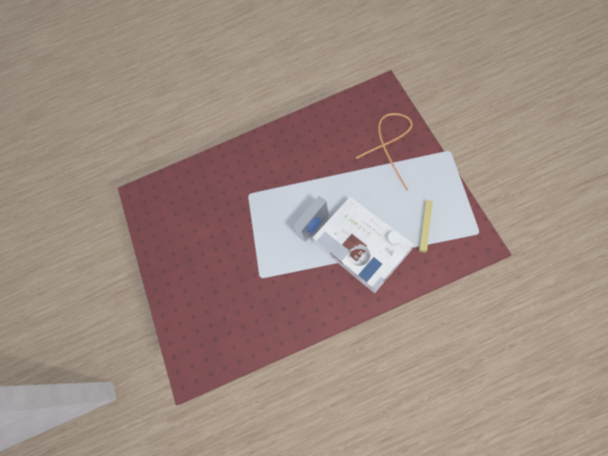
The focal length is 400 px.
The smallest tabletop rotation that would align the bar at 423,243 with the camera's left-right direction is 78°.
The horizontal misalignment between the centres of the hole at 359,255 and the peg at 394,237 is 9 cm.
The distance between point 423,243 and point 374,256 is 13 cm.
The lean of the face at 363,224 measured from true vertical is 90°.
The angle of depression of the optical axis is 69°.
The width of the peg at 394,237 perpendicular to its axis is 3 cm.
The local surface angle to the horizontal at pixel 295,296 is 0°.
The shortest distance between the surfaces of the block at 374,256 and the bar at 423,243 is 2 cm.
